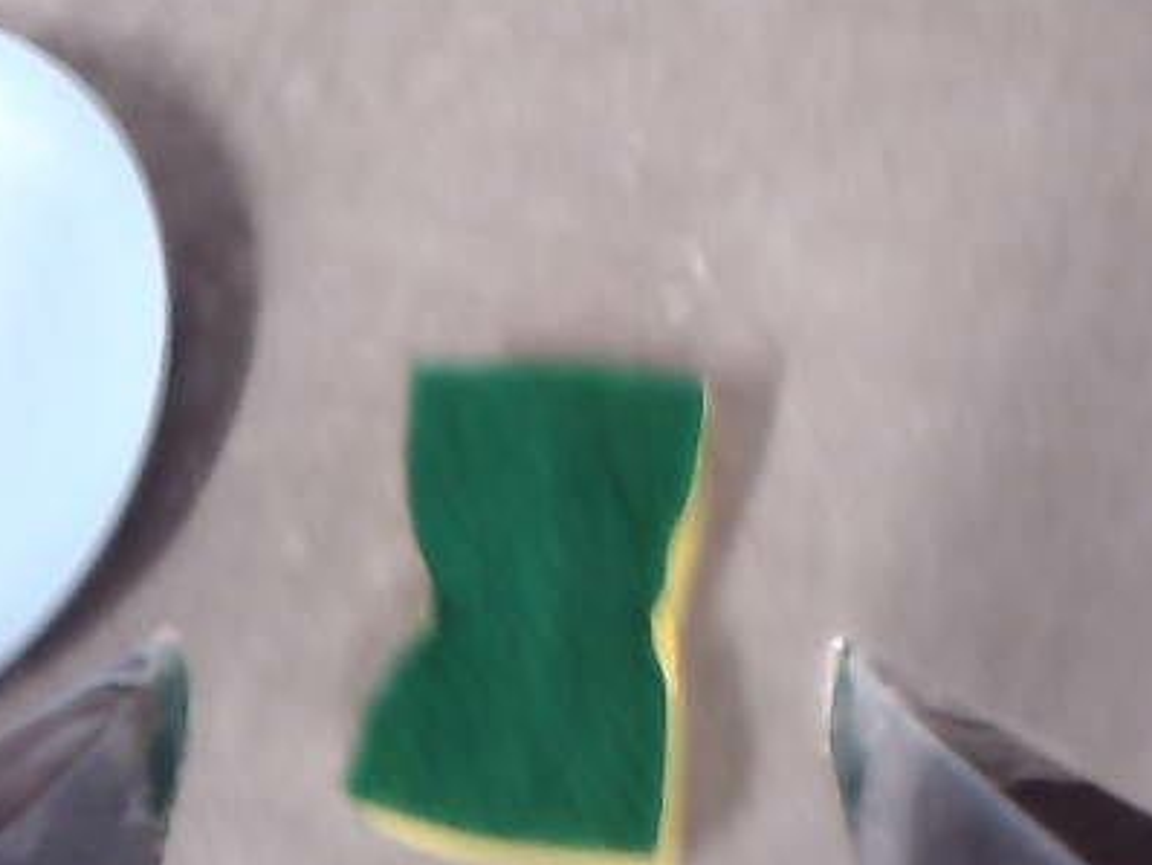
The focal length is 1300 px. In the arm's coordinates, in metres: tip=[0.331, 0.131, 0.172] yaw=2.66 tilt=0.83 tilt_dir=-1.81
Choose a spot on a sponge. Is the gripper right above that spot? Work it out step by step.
Sponge: pixel (525, 724)
Spot straight below the gripper: (676, 839)
Gap right in the picture ≈ -0.028 m
Gap up in the picture ≈ 0.021 m
Picture right, in the arm's axes = (cos(yaw), sin(yaw)) = (cos(2.66), sin(2.66)) = (-0.886, 0.463)
Picture up, in the arm's axes = (-sin(yaw), cos(yaw)) = (-0.463, -0.886)
Move = gap right × picture right + gap up × picture up = -0.028 × (-0.886, 0.463) + 0.021 × (-0.463, -0.886) = (0.015, -0.032) m
New position = tip + move = (0.331, 0.131) + (0.015, -0.032) = (0.346, 0.099) m
Length of the move = √(0.015² + (-0.032)²) = 0.035 m
Lined up (within 0.02 m)? 0.035 ≥ 0.02, so no
